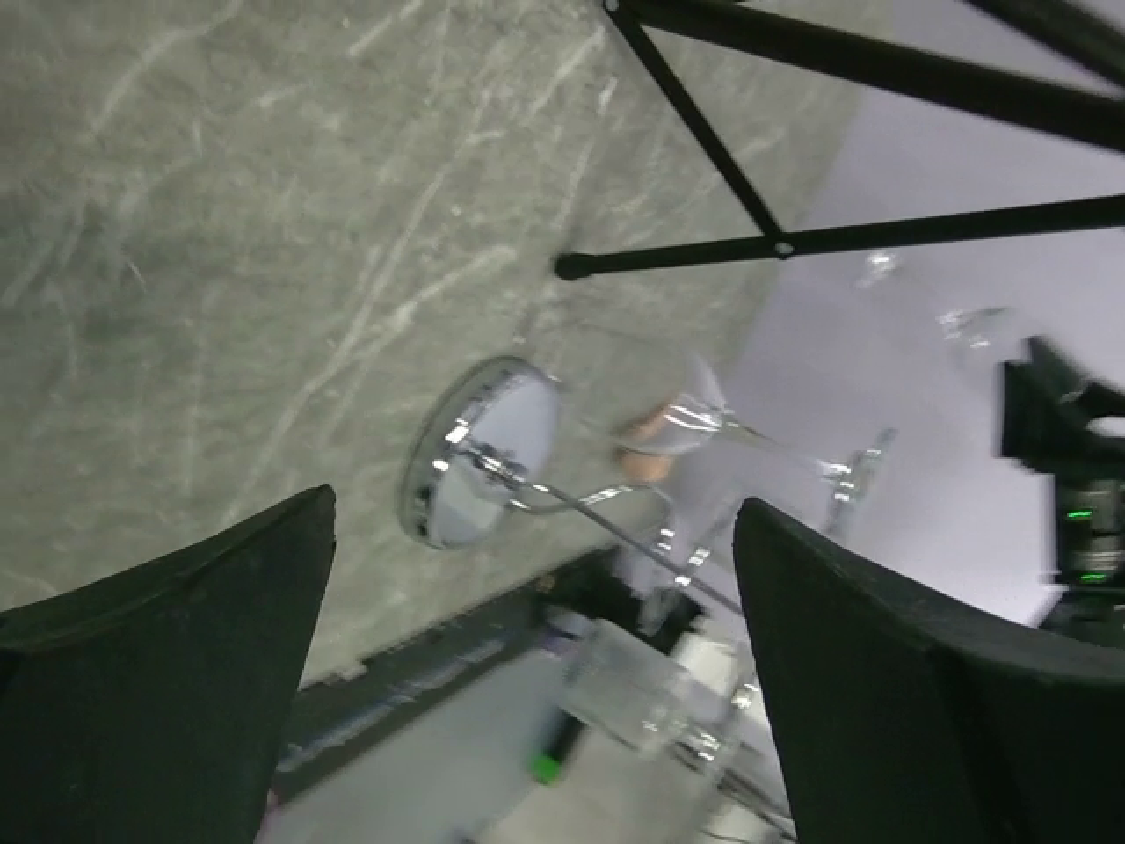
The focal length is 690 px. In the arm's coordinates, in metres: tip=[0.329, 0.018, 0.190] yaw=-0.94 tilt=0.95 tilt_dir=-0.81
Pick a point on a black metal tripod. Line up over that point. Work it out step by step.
Black metal tripod: pixel (1022, 101)
Spot straight below the gripper: (103, 248)
Offset right in the picture ≈ 0.272 m
Offset up in the picture ≈ 0.018 m
Picture right, in the arm's axes = (cos(yaw), sin(yaw)) = (cos(-0.94), sin(-0.94)) = (0.590, -0.808)
Picture up, in the arm's axes = (-sin(yaw), cos(yaw)) = (0.808, 0.590)
Move = offset right * picture right + offset up * picture up = 0.272 * (0.590, -0.808) + 0.018 * (0.808, 0.590) = (0.175, -0.209) m
Target = tip + move = (0.329, 0.018) + (0.175, -0.209) = (0.504, -0.191) m
Length of the move = sqrt(0.175^2 + (-0.209)^2) = 0.273 m
Lined up before moving (within 0.02 m)? 0.273 >= 0.02, so no
